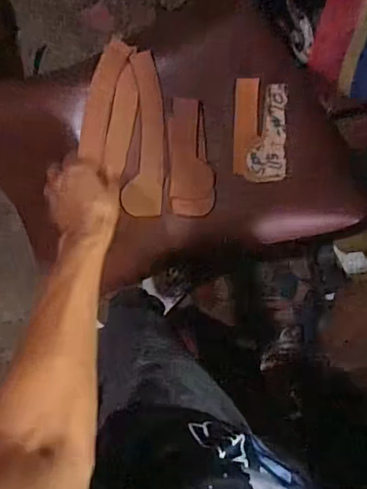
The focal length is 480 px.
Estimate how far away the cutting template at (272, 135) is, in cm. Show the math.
Edge pixels: (267, 84), (267, 183)
Real size ~ 13.3 cm
Apparent size = 183 - 84 = 99 px
Distance = focal length * real size / apparent size = 480 * 13.3 / 99 = 64.5 cm
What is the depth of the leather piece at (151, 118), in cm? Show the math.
Edge pixels: (148, 50), (137, 216)
Real size ~ 22.2 cm
Apparent size = sqrt((148 - 137)**2 + (216 - 50)**2) = 166 px
Distance = focal length * real size / apparent size = 480 * 22.2 / 166 = 64.2 cm
